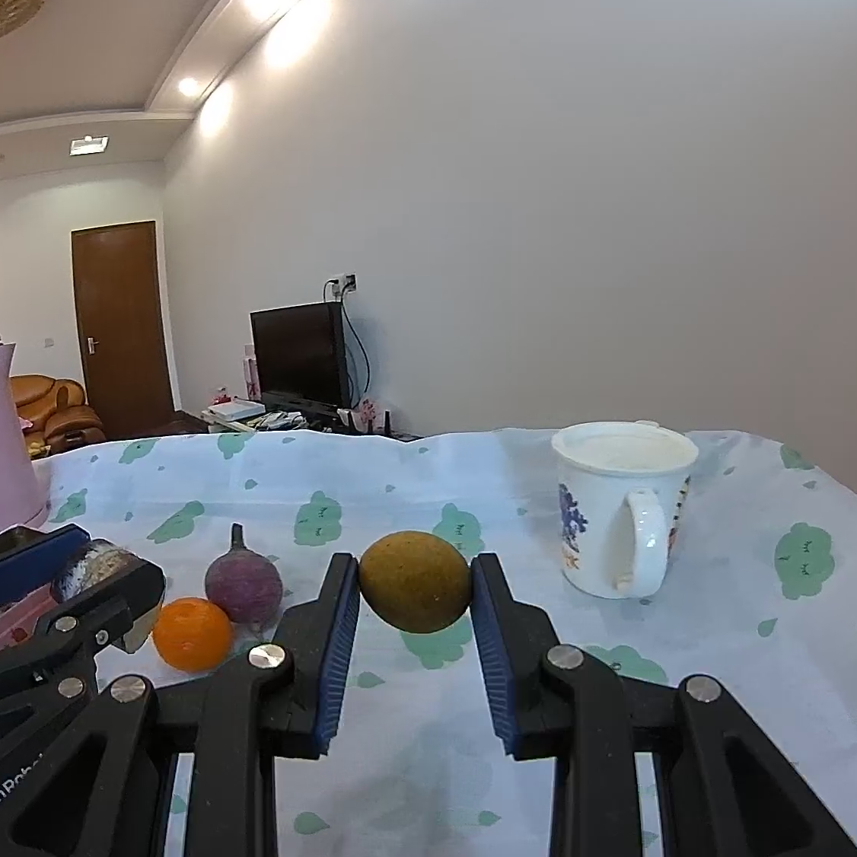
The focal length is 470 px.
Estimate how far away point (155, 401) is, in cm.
401.3
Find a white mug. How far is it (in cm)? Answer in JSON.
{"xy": [622, 507], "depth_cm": 24.7}
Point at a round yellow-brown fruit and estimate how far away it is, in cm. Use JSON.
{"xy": [415, 590], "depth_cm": 10.9}
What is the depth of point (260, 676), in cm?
7.1
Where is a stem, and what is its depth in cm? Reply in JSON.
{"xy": [237, 536], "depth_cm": 28.5}
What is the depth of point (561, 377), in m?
1.29
